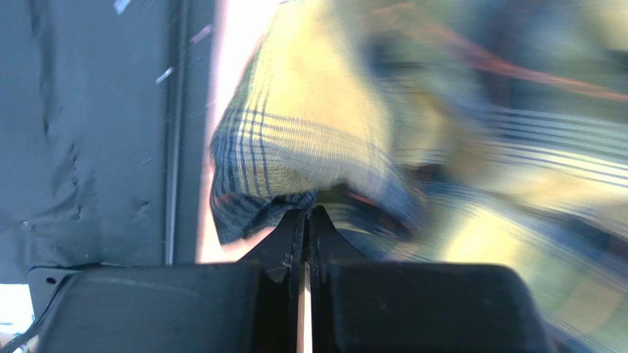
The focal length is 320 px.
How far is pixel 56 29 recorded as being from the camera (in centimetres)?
16.1

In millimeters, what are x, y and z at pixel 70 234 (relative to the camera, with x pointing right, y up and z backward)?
(-161, -40, -211)

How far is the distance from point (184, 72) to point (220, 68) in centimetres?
2.0

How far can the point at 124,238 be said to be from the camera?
0.712 ft

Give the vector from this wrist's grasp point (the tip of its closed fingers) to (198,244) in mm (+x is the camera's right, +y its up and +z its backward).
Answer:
(-79, -32, -77)

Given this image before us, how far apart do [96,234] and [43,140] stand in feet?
0.226

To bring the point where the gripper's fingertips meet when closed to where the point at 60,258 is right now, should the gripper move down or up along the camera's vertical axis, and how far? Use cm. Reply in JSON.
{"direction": "down", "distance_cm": 4.0}

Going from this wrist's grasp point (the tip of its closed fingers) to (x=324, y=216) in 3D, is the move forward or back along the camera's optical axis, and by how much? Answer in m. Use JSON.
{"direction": "back", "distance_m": 0.027}

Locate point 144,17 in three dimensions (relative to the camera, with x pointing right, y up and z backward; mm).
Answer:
(-87, 83, -165)

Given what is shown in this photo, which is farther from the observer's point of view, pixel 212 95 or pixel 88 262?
pixel 88 262

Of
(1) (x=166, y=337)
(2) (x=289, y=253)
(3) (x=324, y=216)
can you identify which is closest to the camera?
(1) (x=166, y=337)

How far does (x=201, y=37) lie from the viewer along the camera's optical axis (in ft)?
0.565

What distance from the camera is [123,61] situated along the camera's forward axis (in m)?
0.172

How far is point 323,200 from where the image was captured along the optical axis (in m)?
0.145

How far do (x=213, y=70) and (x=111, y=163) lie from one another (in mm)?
87

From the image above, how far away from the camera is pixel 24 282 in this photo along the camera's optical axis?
221mm

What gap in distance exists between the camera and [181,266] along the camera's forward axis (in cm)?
3.5

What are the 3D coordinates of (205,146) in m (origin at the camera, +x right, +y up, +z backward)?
(-0.065, 0.018, -0.196)

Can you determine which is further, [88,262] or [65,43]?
[88,262]

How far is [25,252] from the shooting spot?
0.211 meters

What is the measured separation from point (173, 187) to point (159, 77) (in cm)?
7.0

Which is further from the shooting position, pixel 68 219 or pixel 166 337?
pixel 68 219

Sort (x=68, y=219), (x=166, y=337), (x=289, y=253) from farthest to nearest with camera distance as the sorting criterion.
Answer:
(x=68, y=219) > (x=289, y=253) > (x=166, y=337)

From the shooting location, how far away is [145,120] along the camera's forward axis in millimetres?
186

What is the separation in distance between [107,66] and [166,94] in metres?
0.032

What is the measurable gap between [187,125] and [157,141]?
22mm

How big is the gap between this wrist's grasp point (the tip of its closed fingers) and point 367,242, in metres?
0.040
